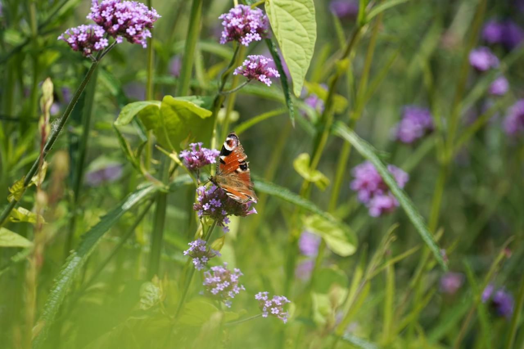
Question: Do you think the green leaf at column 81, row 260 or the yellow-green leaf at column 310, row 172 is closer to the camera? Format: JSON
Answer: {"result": "green leaf"}

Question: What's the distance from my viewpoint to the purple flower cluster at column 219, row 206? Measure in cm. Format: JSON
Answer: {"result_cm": 42.0}

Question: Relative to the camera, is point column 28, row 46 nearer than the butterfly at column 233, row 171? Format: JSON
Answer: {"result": false}

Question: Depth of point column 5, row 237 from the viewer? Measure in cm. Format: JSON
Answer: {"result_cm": 45.3}

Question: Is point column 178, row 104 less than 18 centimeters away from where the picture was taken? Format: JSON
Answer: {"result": false}

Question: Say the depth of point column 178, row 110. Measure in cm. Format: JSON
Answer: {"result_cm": 45.6}

